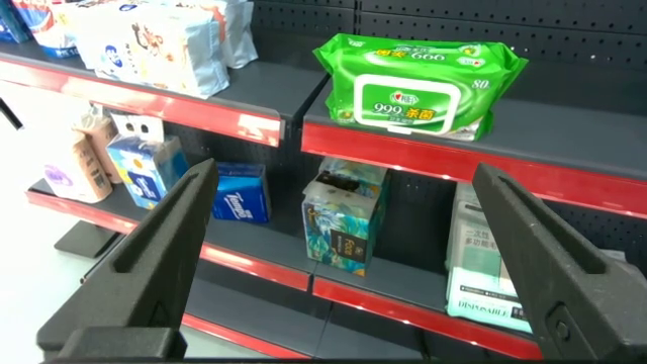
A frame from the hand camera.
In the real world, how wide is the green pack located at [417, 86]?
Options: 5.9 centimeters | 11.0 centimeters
11.0 centimeters
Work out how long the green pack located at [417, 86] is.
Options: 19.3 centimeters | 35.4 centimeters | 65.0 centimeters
19.3 centimeters
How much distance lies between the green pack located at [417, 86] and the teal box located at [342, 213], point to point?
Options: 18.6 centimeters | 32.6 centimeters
32.6 centimeters
